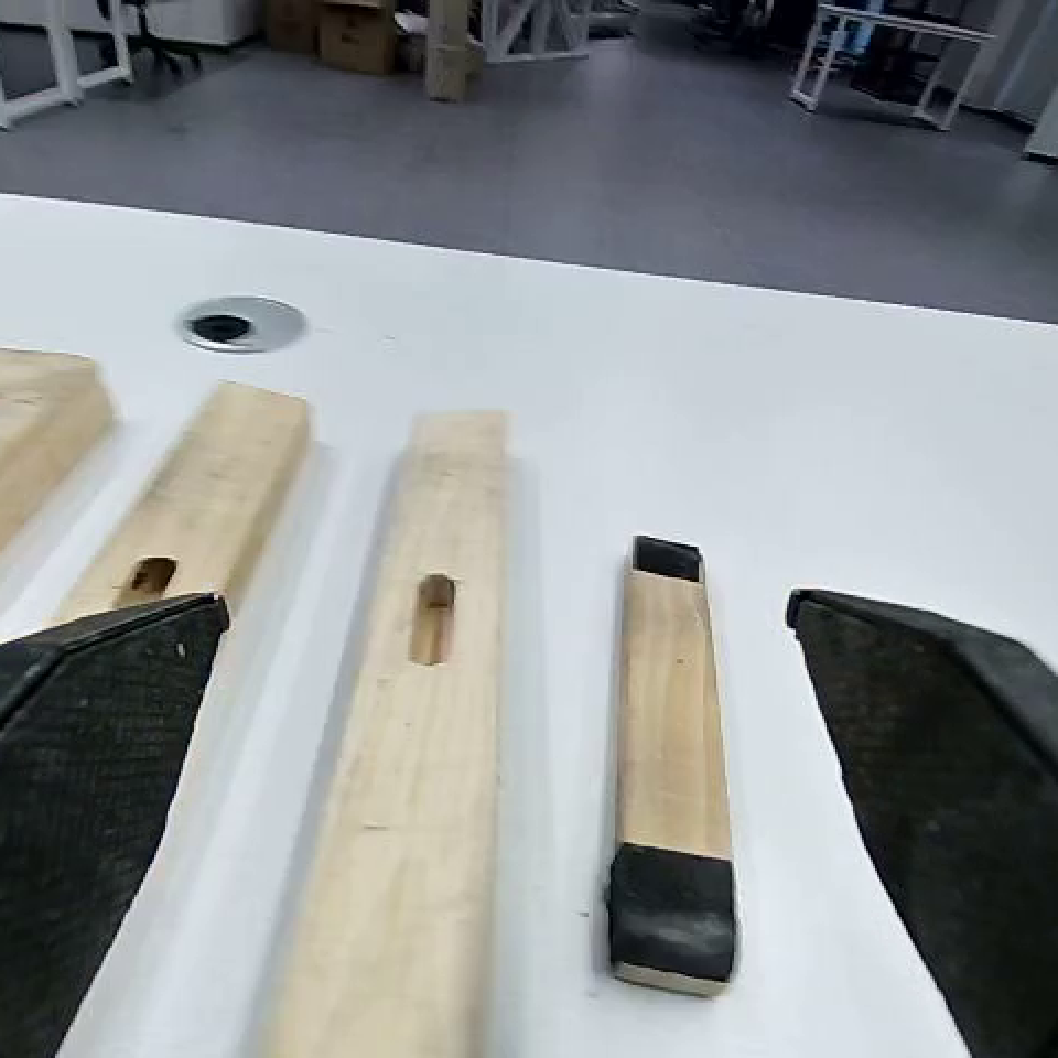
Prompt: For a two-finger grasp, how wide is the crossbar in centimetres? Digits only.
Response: 2.6

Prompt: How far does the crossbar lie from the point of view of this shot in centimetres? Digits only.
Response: 17.1

